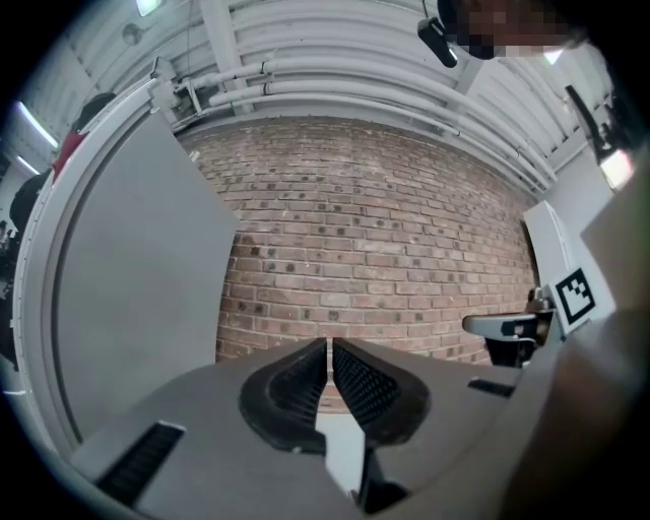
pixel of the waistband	no waistband visible
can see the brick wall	yes
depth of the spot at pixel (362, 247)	64 cm
